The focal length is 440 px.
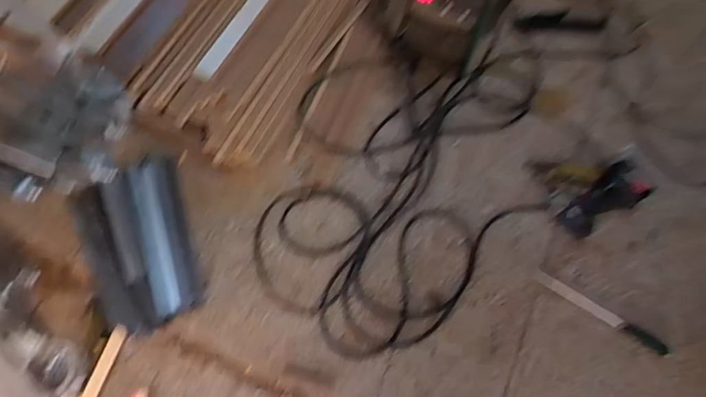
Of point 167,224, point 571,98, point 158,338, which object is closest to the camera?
point 158,338

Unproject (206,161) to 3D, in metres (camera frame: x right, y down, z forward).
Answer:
(-0.419, -0.107, 1.258)

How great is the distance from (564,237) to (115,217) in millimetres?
1170

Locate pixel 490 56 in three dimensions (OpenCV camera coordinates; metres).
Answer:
(0.426, -0.441, 1.369)

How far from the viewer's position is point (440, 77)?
4.299ft

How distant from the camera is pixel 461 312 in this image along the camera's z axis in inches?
43.75

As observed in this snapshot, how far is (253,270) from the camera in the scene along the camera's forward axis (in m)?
1.157

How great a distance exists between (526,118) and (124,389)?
4.174ft

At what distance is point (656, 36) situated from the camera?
130.5cm

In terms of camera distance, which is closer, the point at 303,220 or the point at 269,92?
the point at 303,220

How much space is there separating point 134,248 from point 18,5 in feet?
2.638

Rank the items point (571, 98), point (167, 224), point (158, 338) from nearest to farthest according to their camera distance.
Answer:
1. point (158, 338)
2. point (167, 224)
3. point (571, 98)

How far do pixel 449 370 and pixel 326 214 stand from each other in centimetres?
50.2

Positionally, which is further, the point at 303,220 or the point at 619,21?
the point at 619,21

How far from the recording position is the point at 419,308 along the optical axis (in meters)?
1.116

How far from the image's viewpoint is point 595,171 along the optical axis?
116.4 cm

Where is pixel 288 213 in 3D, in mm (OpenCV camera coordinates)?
(-177, 43, 1215)

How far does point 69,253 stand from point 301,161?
665mm

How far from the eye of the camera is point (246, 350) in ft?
3.576

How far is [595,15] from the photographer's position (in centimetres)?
140.1

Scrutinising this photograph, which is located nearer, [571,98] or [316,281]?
[316,281]

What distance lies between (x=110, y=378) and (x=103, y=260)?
0.288 m

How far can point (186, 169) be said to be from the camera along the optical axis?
125.0 cm
